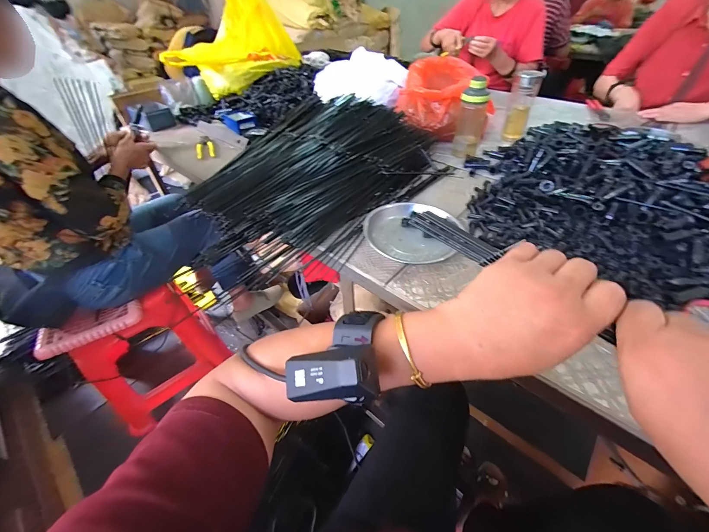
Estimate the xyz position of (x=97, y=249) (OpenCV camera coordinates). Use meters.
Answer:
(-0.691, -0.044, 0.811)

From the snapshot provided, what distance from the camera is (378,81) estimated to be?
1.056m

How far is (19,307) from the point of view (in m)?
0.776

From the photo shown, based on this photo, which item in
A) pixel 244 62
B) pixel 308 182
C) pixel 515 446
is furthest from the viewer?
pixel 244 62

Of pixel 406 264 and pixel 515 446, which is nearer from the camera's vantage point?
pixel 406 264

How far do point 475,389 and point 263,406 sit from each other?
1035mm

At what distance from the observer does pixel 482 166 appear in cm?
82.0

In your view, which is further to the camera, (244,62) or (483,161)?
(244,62)

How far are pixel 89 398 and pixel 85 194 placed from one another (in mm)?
978

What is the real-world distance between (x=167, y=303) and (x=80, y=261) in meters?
0.257

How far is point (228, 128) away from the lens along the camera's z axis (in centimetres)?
105.2

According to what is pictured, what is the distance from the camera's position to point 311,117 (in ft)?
2.827

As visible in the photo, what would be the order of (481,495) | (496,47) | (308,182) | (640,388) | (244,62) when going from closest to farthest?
(640,388) → (308,182) → (481,495) → (244,62) → (496,47)

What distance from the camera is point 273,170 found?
687 mm

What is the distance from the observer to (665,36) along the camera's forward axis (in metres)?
1.181

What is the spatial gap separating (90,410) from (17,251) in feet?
2.890

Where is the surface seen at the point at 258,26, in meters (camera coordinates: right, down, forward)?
(-0.380, -0.945, 1.189)

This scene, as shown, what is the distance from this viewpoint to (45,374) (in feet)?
4.126

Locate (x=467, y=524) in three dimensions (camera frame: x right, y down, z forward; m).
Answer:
(0.262, 0.603, 0.701)

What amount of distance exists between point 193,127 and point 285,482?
3.887 feet

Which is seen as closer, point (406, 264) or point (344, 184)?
point (406, 264)

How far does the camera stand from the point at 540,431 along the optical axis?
982 millimetres

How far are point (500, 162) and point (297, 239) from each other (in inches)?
23.94
